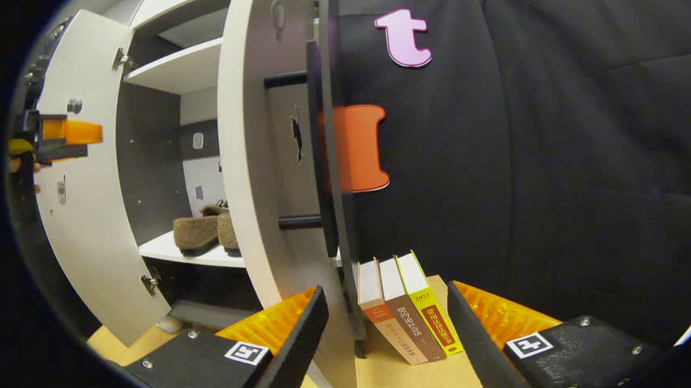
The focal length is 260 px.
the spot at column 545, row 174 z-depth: 71.8 cm
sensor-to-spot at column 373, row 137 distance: 83.7 cm
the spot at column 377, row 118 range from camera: 82.6 cm
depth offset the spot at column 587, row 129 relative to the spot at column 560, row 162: -13.3 cm
